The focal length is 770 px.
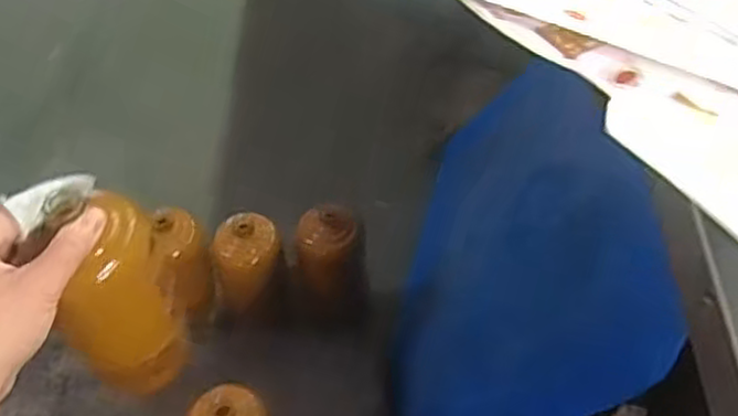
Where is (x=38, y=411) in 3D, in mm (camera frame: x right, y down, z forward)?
(-411, 252, 943)

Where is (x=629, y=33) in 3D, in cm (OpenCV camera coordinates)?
(12.1, -8.1, 36.0)

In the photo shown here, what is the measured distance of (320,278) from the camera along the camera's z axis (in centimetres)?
93.0

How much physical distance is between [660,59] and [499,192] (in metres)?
0.669

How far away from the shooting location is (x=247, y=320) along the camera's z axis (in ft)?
3.284

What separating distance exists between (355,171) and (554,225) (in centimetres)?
41.6

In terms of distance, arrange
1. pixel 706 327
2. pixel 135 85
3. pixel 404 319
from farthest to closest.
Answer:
1. pixel 135 85
2. pixel 404 319
3. pixel 706 327

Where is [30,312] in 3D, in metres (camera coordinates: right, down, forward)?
(-0.184, 0.057, 0.414)

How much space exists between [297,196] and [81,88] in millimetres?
492

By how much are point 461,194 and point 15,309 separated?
2.646ft

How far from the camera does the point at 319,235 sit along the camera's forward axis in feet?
3.027

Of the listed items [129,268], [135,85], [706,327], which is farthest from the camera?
[135,85]

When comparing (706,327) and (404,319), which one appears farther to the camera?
(404,319)

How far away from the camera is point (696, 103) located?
340 millimetres

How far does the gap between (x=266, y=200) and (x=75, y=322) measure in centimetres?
77.4

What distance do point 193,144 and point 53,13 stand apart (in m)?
0.448

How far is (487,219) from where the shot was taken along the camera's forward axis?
101.4 centimetres

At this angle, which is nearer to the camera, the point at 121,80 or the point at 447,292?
the point at 447,292

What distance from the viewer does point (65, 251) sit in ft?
1.466

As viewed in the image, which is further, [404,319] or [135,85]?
[135,85]

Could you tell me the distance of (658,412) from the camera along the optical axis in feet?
1.918

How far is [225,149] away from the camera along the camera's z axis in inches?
51.96

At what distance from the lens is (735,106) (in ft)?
1.118
